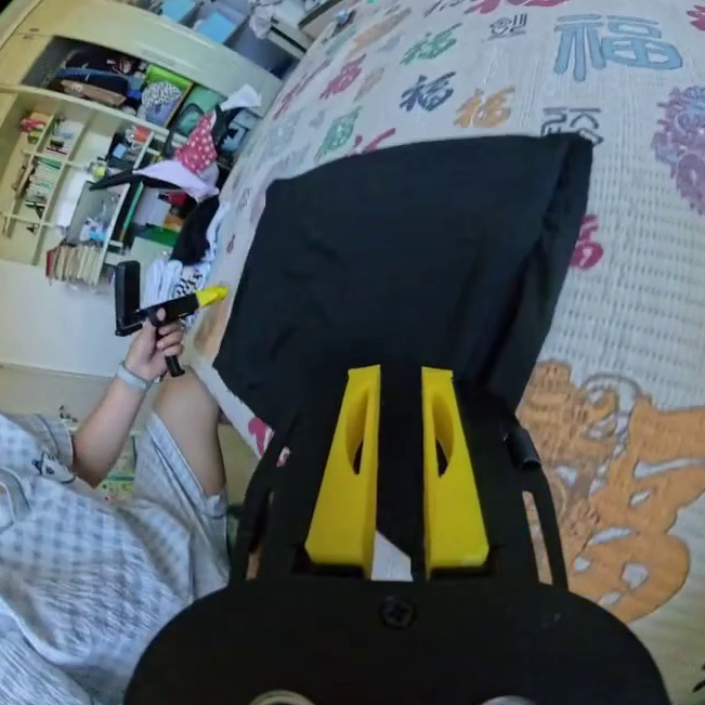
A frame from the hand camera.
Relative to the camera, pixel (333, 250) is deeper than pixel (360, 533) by 30 centimetres.
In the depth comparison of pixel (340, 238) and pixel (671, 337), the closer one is pixel (671, 337).
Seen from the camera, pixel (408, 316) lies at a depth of 27 centimetres.
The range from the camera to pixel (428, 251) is 26 centimetres.
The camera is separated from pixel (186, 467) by 54 centimetres.
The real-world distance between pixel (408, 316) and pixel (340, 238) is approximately 15 centimetres.
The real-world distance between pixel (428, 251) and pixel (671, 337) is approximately 21 centimetres.
